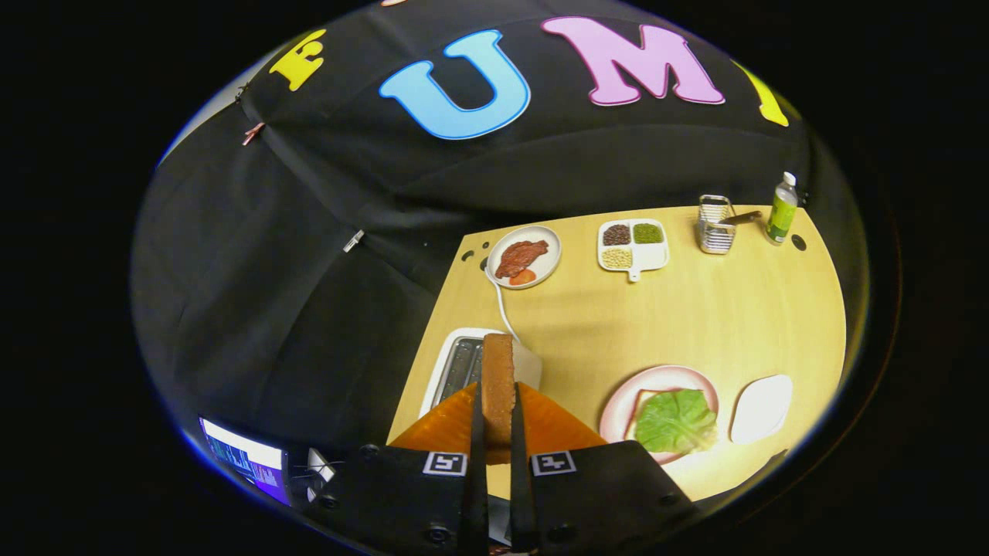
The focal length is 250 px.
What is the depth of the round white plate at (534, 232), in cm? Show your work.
Actual size ≈ 21.4 cm
Opposite edges: (488, 275), (559, 240)
Size in pixels = √((559 - 488)² + (275 - 240)²) = 79 px
Depth = focal length · actual size / size in pixels = 250 · 21.4 / 79 = 67.7 cm
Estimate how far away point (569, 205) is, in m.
0.678
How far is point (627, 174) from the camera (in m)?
0.529
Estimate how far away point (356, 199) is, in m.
0.746
